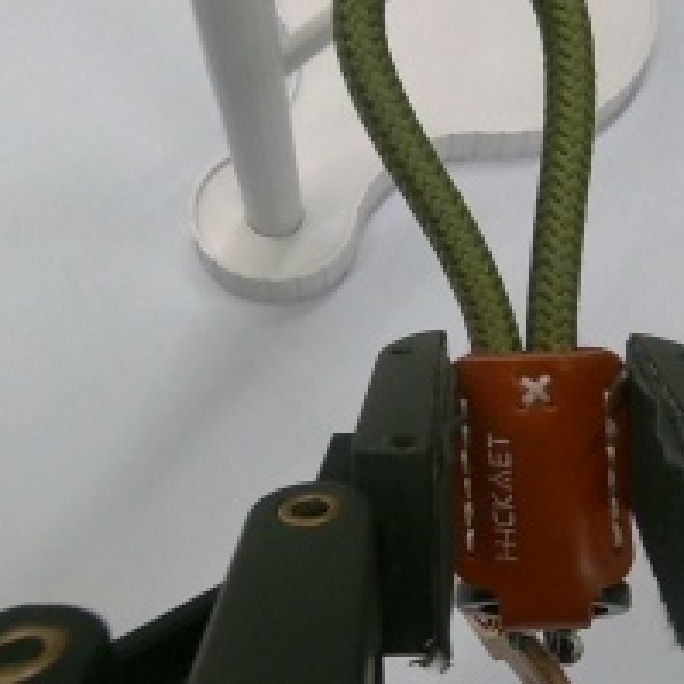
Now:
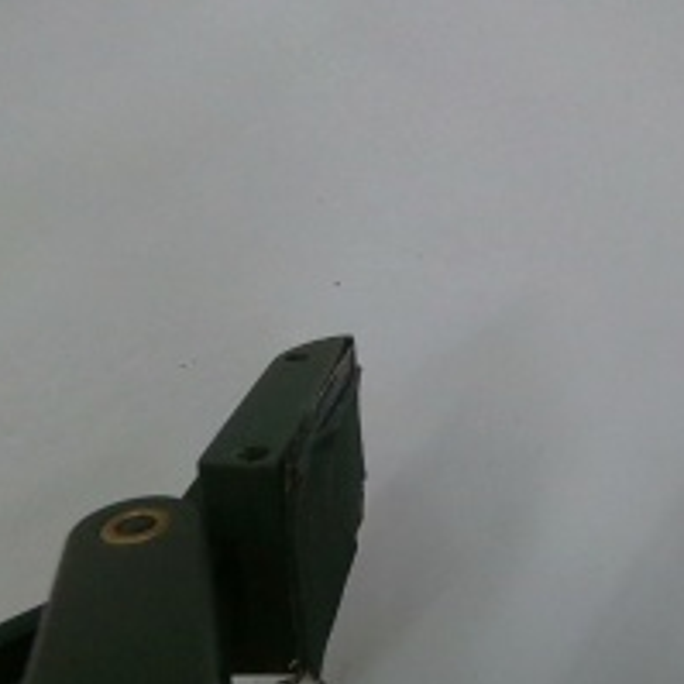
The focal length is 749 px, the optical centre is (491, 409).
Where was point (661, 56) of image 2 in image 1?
hidden
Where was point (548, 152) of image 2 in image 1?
hidden
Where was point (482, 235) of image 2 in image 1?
hidden
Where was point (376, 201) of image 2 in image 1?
hidden
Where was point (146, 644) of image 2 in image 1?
on the gripper
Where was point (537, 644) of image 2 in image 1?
out of view
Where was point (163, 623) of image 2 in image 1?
on the gripper
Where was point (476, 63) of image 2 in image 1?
hidden
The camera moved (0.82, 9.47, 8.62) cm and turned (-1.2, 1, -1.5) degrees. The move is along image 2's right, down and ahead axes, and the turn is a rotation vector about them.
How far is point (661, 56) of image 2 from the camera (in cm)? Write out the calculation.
In image 1: hidden, so can't triangulate
Depth ≈ 18.9 cm
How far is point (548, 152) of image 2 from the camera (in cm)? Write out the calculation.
In image 1: hidden, so can't triangulate
Depth ≈ 17.4 cm
